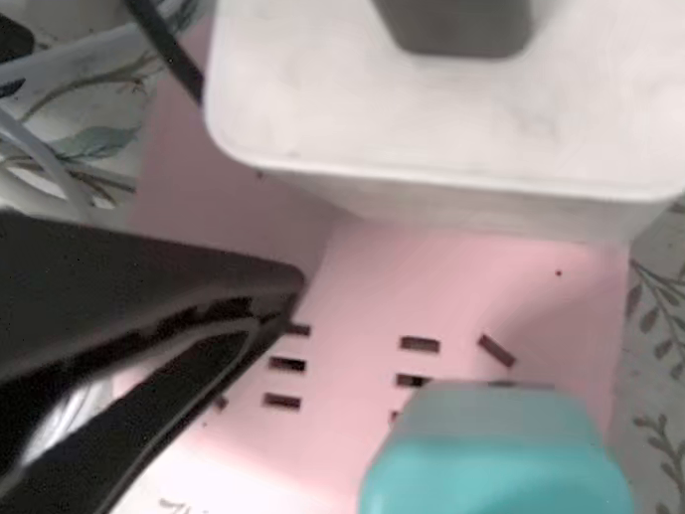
line length the spot at pixel <130, 47> to the spot at pixel <114, 154> (meters):
0.026
distance camera to the spot at pixel <388, 86> (meters):
0.070
Distance (the spot at pixel <24, 37>, the spot at pixel <474, 368>) (meters):
0.119
